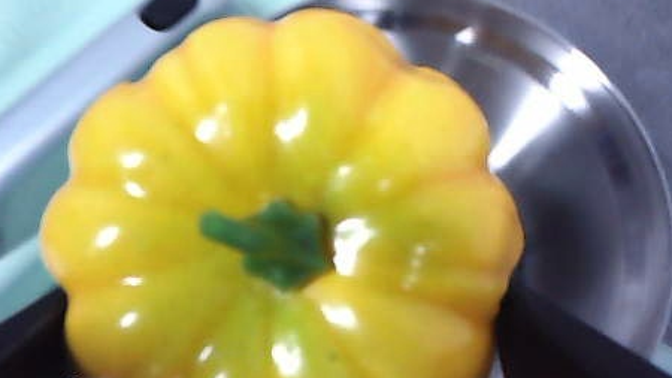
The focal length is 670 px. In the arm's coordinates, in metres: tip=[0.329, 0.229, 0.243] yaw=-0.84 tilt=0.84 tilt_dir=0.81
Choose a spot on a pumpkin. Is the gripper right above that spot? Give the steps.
Pumpkin: at (281, 241)
Where the gripper would land: (292, 302)
Error right in the picture ≈ 0.001 m
Error up in the picture ≈ 0.002 m
Picture right, in the arm's axes = (cos(yaw), sin(yaw)) = (cos(-0.84), sin(-0.84)) = (0.667, -0.745)
Picture up, in the arm's axes = (-sin(yaw), cos(yaw)) = (0.745, 0.667)
Move = error right × picture right + error up × picture up = 0.001 × (0.667, -0.745) + 0.002 × (0.745, 0.667) = (0.002, 0.001) m
Goal = tip + move = (0.329, 0.229) + (0.002, 0.001) = (0.331, 0.230) m
Length of the move = √(0.002² + 0.001²) = 0.002 m
Lined up (within 0.02 m)? 0.002 < 0.02, so yes
